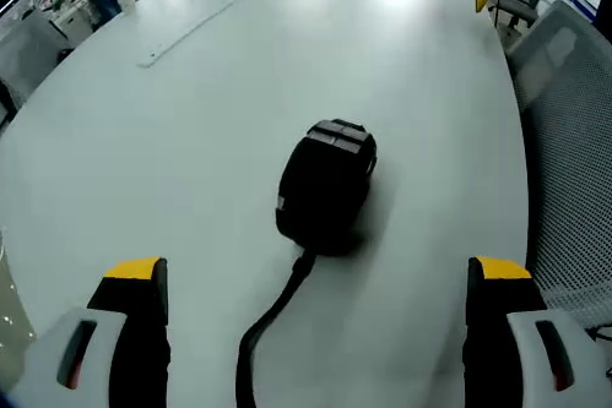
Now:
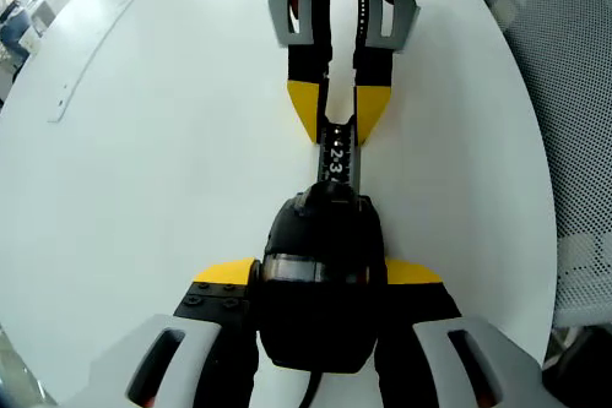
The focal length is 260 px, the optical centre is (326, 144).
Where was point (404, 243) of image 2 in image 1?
[393, 208]
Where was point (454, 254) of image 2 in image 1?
[430, 229]
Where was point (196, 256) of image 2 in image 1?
[238, 177]
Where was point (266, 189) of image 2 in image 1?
hidden
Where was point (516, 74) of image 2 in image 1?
[518, 125]
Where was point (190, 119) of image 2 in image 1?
[265, 94]
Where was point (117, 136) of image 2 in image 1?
[200, 90]
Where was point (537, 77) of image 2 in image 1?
[539, 134]
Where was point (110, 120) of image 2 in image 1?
[197, 79]
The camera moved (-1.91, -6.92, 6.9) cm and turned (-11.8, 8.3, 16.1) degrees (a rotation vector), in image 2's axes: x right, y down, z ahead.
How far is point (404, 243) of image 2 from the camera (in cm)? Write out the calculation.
Same point in image 1: (393, 208)
Lens distortion: too large to triangulate
Depth by eye ≈ 15.8 cm
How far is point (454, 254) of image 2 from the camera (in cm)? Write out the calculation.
Same point in image 1: (430, 229)
Lens distortion: too large to triangulate
Depth by eye ≈ 15.2 cm
